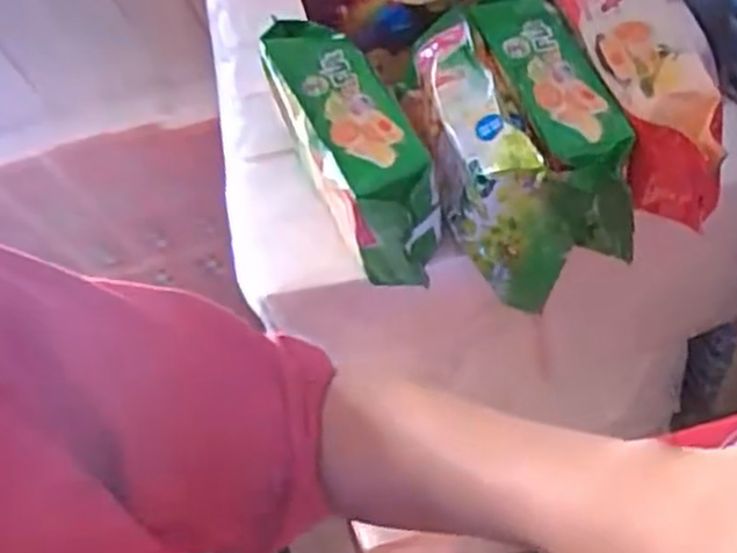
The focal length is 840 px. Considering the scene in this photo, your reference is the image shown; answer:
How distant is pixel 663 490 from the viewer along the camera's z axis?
205mm

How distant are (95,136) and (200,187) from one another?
0.16 metres

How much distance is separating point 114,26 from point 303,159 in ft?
1.85

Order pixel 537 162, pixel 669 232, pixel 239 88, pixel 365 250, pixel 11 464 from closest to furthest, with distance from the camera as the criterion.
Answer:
pixel 11 464, pixel 537 162, pixel 365 250, pixel 669 232, pixel 239 88

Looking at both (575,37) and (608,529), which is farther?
(575,37)

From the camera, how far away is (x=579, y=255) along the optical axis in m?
0.82

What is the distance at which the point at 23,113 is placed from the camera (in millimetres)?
1299

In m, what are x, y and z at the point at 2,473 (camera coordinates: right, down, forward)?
(-0.095, 0.052, 0.259)

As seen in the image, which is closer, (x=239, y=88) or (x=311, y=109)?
(x=311, y=109)

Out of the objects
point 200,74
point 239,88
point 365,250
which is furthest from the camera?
point 200,74

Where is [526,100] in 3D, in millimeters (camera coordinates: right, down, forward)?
(125, -140, 652)

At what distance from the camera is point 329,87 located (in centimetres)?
70.6

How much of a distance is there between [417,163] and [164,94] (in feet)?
2.45

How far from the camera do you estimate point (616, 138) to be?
0.60m

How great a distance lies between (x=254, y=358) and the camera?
372 millimetres

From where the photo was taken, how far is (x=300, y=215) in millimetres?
767

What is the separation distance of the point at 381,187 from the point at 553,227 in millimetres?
137

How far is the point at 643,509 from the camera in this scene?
0.676 ft

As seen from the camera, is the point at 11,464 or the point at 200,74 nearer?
the point at 11,464

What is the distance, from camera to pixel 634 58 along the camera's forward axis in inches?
25.08

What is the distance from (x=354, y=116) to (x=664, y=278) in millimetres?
356

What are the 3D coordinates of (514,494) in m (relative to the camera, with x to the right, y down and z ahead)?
(0.044, 0.065, 0.250)

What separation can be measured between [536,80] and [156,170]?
844mm
